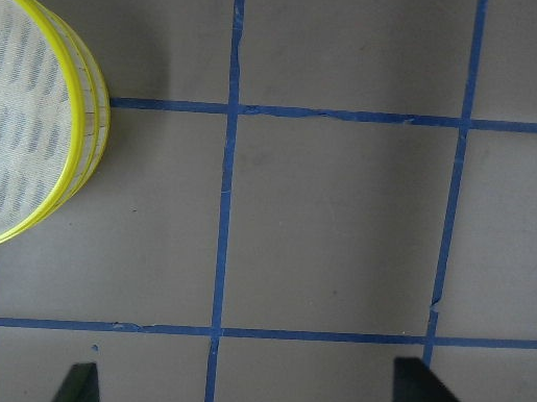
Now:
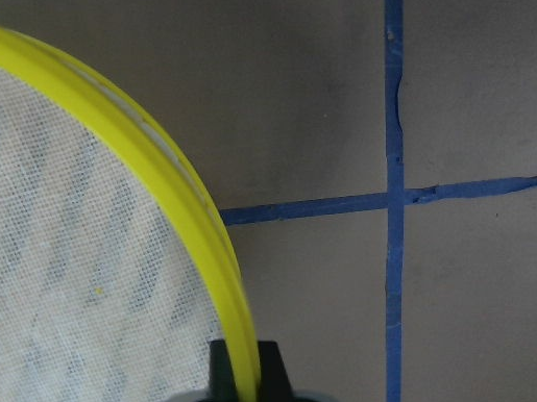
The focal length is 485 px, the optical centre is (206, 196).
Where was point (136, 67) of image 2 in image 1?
[91, 5]
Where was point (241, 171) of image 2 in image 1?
[144, 76]
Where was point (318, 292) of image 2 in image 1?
[182, 160]
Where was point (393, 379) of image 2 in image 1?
[224, 229]
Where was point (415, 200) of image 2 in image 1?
[245, 111]
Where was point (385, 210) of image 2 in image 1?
[226, 115]
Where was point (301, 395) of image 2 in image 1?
on the gripper
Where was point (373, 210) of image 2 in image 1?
[219, 114]
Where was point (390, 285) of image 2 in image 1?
[226, 164]
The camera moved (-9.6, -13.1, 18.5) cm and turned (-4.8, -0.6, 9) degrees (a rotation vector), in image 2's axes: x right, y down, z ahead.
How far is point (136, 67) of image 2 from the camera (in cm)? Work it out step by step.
Match in image 1: (91, 5)
Lens distortion: small
Corrected for the turn = (91, 5) rotated by (4.8, 0.6, -9) degrees = (60, -22)
Shift in y = -22 − 67 = -89 px
Pixels from centre = -22 − 196 = -218 px
Depth = (focal length × move down − pixels from centre × move ahead) ÷ shift = (485 × (-13.1) − (-218) × 18.5) ÷ (-89) = (-6353.5 − (-4033)) ÷ (-89) = -2320.5 ÷ (-89) = 26.1 cm
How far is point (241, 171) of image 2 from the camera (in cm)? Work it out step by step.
Match in image 1: (144, 76)
Lens distortion: small
Corrected for the turn = (144, 76) rotated by (4.8, 0.6, -9) degrees = (126, 43)
Shift in y = 43 − 171 = -128 px
Pixels from centre = 43 − 196 = -153 px
Depth = (focal length × move down − pixels from centre × move ahead) ÷ shift = (485 × (-13.1) − (-153) × 18.5) ÷ (-128) = (-6353.5 − (-2830.5)) ÷ (-128) = -3523 ÷ (-128) = 27.5 cm
